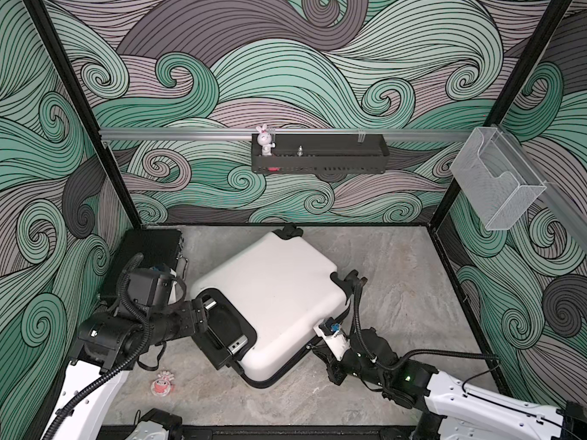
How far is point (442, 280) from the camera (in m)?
1.076
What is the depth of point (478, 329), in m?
1.006
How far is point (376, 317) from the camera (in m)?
0.979
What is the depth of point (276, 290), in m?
0.800
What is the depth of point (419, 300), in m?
1.023
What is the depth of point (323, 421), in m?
0.790
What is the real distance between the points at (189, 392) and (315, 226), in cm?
74.7
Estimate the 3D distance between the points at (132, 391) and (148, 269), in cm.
52.2
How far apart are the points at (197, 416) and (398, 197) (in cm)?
99.9
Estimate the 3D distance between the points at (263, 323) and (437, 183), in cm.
85.4
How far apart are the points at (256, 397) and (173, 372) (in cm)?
23.9
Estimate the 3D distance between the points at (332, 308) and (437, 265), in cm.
55.6
